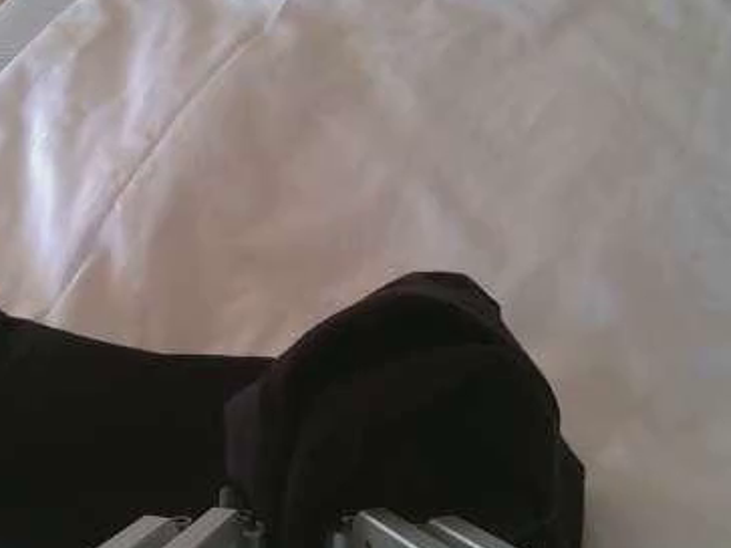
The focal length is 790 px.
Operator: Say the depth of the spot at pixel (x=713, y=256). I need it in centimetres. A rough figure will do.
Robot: about 40 centimetres
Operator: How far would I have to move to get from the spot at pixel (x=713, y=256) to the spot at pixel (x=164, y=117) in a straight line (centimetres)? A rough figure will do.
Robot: about 36 centimetres
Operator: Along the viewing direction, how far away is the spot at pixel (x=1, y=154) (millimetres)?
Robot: about 607 millimetres
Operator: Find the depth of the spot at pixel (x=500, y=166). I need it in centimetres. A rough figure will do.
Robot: about 47 centimetres
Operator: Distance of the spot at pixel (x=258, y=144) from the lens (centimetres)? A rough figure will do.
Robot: about 52 centimetres
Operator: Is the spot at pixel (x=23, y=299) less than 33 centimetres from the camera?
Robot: nope
